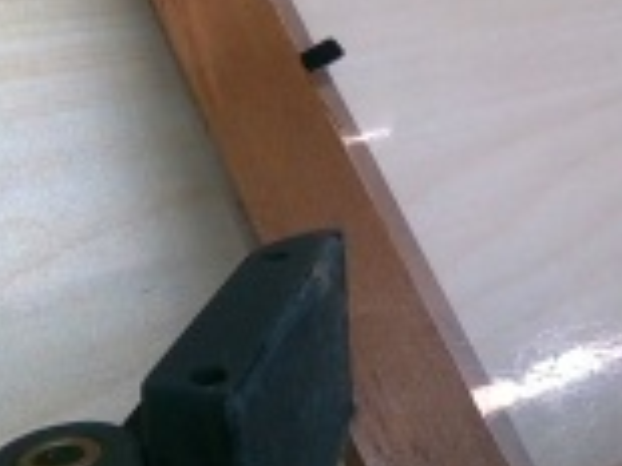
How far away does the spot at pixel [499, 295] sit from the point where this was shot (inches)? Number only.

6.5

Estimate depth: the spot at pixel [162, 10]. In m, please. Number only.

0.140

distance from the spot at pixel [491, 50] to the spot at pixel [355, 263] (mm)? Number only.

87

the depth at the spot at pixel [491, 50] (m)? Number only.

0.187

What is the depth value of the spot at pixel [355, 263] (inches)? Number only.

4.7

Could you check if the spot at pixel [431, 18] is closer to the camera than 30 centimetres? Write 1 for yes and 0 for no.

1

